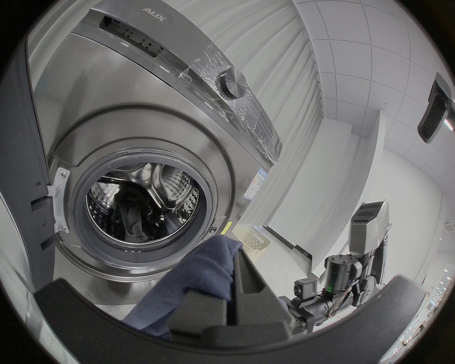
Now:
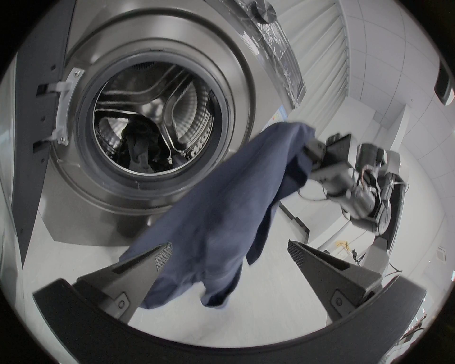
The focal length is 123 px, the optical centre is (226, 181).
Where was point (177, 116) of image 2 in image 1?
[164, 177]
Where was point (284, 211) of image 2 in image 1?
[283, 242]
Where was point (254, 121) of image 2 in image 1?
[235, 190]
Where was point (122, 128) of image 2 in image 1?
[114, 193]
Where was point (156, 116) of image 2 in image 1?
[144, 179]
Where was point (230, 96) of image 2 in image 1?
[210, 176]
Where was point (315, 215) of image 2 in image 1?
[314, 240]
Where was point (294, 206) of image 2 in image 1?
[292, 234]
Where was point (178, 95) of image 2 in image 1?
hidden
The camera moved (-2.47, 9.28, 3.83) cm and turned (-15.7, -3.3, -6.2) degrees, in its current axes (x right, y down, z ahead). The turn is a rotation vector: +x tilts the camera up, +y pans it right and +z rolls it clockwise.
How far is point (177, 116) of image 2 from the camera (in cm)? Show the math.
In image 1: (164, 177)
Lens distortion: too large to triangulate
Estimated depth ≈ 44.7 cm
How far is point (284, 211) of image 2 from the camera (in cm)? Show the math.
In image 1: (283, 242)
Lens distortion: too large to triangulate
Estimated depth ≈ 220.3 cm
